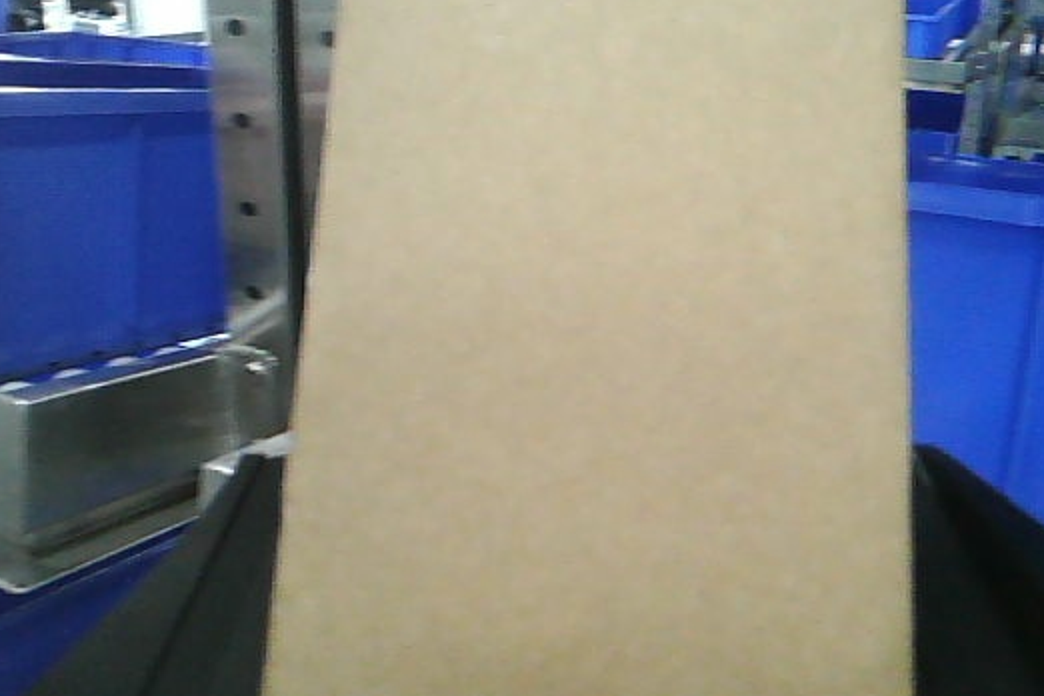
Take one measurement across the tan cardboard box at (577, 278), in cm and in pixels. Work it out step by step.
Physical size ≈ 4.7 cm
Endpoints: (311, 278), (907, 278)
Size in pixels = 907 − 311 = 596 px
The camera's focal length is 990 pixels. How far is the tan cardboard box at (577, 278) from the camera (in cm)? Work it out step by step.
Distance from the camera = focal length × physical size / size in pixels = 990 × 4.7 / 596 = 7.8 cm
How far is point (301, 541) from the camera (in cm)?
7.7
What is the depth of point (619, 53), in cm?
8.0
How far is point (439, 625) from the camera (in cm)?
7.5
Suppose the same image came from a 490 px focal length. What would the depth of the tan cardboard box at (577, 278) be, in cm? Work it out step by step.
Distance from the camera = focal length × physical size / size in pixels = 490 × 4.7 / 596 = 3.9 cm
